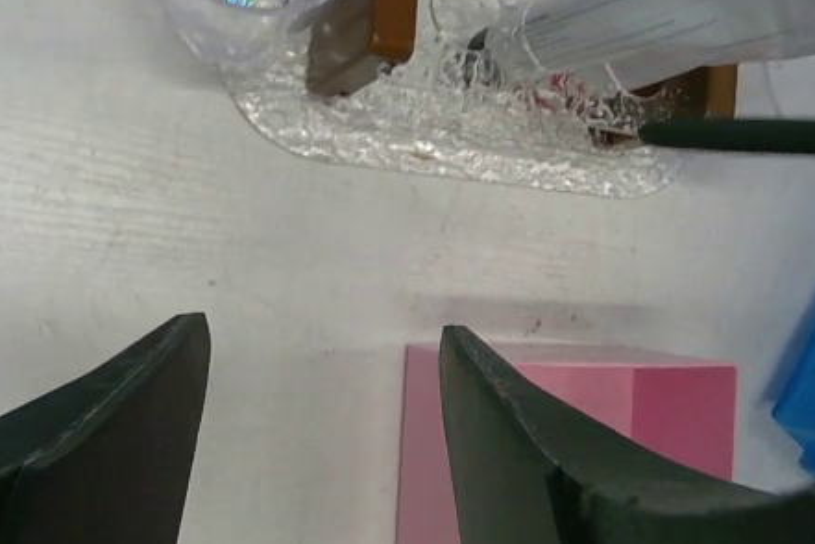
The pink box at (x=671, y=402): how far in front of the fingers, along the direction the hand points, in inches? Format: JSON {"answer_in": 4.1}
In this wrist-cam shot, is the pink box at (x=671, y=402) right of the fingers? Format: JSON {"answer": true}
